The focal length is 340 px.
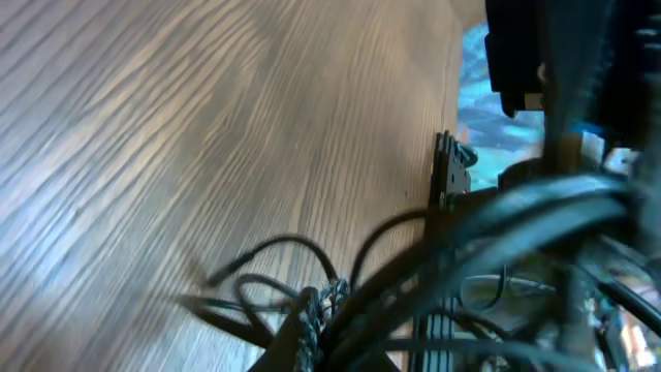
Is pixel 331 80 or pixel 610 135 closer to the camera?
pixel 610 135

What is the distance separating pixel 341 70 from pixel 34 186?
1.019 feet

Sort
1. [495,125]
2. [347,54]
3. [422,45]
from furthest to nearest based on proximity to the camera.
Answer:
[495,125], [422,45], [347,54]

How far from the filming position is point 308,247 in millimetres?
300

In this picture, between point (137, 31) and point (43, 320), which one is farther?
point (137, 31)

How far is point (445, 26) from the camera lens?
2.309 feet

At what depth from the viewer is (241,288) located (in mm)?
245

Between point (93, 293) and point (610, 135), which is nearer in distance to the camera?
point (610, 135)

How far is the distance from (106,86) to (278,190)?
0.465 ft

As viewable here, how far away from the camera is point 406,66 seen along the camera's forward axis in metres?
0.525

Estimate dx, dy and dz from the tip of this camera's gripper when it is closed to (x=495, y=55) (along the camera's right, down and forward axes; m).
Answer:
(0.070, -0.089, 0.045)

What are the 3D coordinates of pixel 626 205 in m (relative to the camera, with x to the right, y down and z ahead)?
(0.059, 0.004, 0.066)

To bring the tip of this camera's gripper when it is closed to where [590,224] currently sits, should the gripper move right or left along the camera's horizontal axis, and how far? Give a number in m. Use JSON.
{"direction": "right", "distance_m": 0.052}

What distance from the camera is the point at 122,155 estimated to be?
0.683 feet

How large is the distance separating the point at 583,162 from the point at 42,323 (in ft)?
0.757

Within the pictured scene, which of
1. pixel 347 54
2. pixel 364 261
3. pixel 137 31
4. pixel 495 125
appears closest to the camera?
pixel 137 31

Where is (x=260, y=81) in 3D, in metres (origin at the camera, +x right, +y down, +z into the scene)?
(-0.064, -0.095, 0.303)

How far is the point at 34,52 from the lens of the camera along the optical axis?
0.615 ft

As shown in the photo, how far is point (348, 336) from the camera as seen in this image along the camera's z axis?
2.65 inches

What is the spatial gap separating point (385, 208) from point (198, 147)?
0.753ft

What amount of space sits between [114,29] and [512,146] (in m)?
1.103

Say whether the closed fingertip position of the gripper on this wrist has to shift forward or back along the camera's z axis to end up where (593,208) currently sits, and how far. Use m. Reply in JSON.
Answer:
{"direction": "back", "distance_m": 0.030}

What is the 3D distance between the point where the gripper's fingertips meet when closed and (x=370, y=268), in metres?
0.267

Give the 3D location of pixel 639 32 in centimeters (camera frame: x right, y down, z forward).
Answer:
(7.3, -3.6, 7.8)

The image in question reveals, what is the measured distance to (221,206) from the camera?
0.816ft

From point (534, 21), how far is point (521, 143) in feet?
3.492

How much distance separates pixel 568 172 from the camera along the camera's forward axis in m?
0.072
